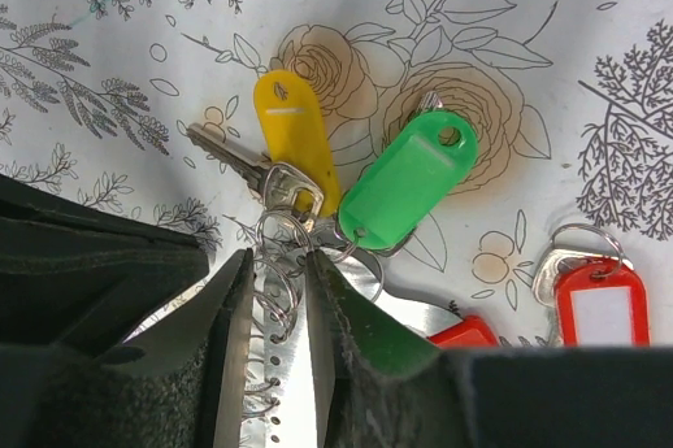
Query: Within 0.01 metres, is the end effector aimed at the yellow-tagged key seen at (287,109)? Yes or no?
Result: No
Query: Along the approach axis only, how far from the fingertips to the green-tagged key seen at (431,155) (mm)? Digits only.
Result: 19
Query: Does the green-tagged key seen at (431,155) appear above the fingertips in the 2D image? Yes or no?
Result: Yes
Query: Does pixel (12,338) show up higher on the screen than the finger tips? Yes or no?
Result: No
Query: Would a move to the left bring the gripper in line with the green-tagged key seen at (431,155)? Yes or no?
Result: No
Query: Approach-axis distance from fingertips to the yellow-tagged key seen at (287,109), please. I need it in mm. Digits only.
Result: 31
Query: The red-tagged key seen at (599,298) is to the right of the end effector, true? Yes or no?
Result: Yes
